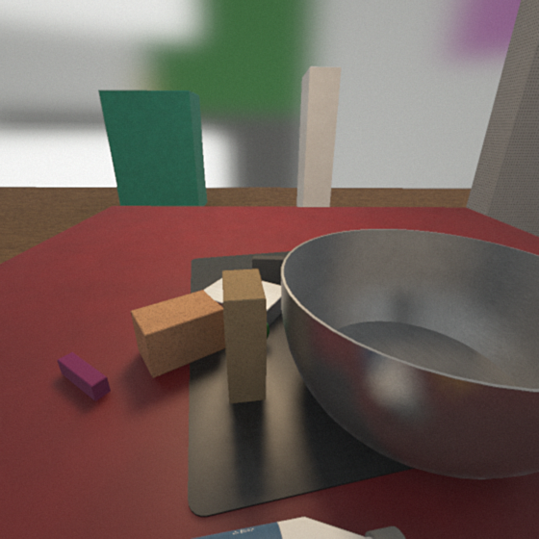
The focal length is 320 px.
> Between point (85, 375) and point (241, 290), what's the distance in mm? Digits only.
157
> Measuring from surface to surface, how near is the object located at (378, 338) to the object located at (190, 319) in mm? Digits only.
62
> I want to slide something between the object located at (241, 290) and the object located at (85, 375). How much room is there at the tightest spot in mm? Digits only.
101
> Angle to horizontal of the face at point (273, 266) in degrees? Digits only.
90
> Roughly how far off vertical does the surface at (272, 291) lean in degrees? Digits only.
90
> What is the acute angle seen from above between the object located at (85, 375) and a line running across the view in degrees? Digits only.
34
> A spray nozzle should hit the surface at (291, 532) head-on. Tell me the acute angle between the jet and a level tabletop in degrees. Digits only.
60
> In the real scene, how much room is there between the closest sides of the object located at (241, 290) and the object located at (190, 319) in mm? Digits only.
19
